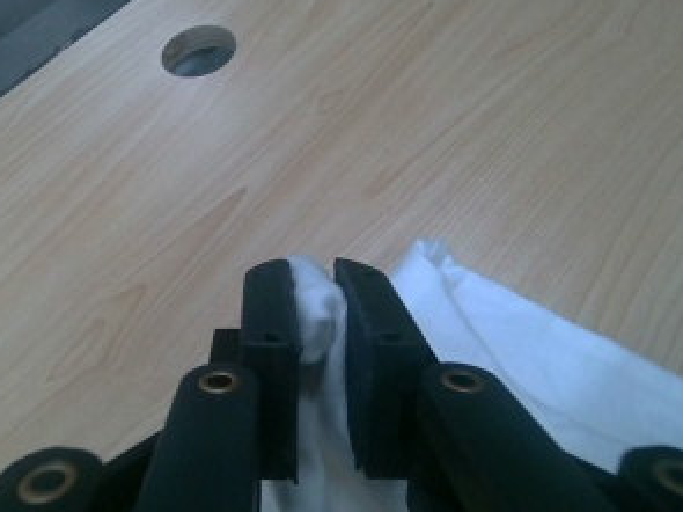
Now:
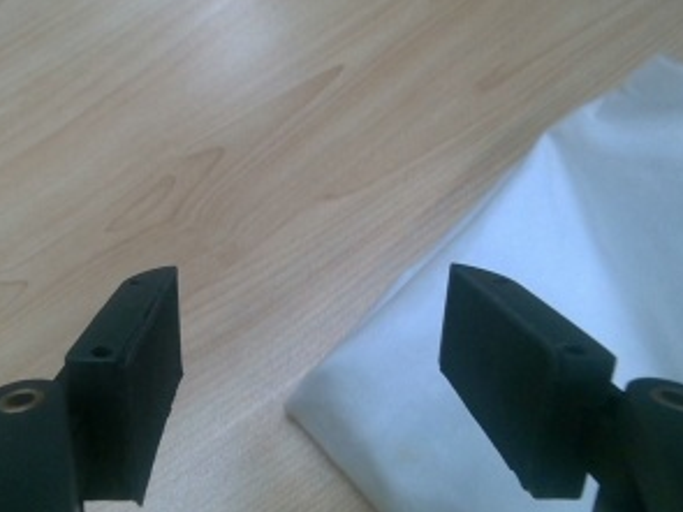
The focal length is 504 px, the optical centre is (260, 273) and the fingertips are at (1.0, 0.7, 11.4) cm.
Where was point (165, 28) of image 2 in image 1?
[87, 171]
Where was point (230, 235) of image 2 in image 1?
[156, 370]
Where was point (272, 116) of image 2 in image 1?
[186, 247]
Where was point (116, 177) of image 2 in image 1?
[52, 325]
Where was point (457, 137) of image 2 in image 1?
[352, 245]
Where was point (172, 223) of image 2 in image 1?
[104, 365]
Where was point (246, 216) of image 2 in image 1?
[170, 349]
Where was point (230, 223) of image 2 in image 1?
[155, 358]
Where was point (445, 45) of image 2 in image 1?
[335, 155]
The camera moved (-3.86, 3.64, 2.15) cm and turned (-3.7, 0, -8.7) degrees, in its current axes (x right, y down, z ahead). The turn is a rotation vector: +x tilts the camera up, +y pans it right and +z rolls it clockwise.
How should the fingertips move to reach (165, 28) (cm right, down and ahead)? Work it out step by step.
Match in image 1: (87, 171)
Lens distortion: small
Without the rotation = (87, 171) rotated by (3.7, 0, 8.7) degrees = (104, 111)
Disparity in y = 111 - 28 = 83 px
Pixels from centre = 111 - 273 = -162 px
Depth = (focal length × move down - pixels from centre × move ahead) / disparity = (504 × 3.64 - (-162) × 2.15) / 83 = (1834.56 - (-348.3)) / 83 = 2182.86 / 83 = 26.3 cm
Right of the camera = (x - centre x) × depth / focal length = (165 - 260) × 26.3 / 504 = -5.0 cm
Down from the camera = (y - centre y) × depth / focal length = (28 - 273) × 26.3 / 504 = -12.8 cm
Offset = (right, down, depth) - fingertips = (-5.0, -12.8, 26.3) - (1.0, 0.7, 11.4) = (-6.0, -13.5, 14.9) cm
Between the fingers? no
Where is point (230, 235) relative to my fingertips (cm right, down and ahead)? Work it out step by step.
Match in image 1: (156, 370)
Lens distortion: small
Without the rotation = (156, 370) rotated by (3.7, 0, 8.7) degrees = (146, 320)
Disparity in y = 320 - 235 = 85 px
Pixels from centre = 320 - 273 = 47 px
Depth = (focal length × move down - pixels from centre × move ahead) / disparity = (504 × 3.64 - 47 × 2.15) / 85 = (1834.56 - 101.05) / 85 = 1733.51 / 85 = 20.4 cm
Right of the camera = (x - centre x) × depth / focal length = (230 - 260) × 20.4 / 504 = -1.2 cm
Down from the camera = (y - centre y) × depth / focal length = (235 - 273) × 20.4 / 504 = -1.5 cm
Offset = (right, down, depth) - fingertips = (-1.2, -1.5, 20.4) - (1.0, 0.7, 11.4) = (-2.2, -2.2, 9.0) cm
Between the fingers? no
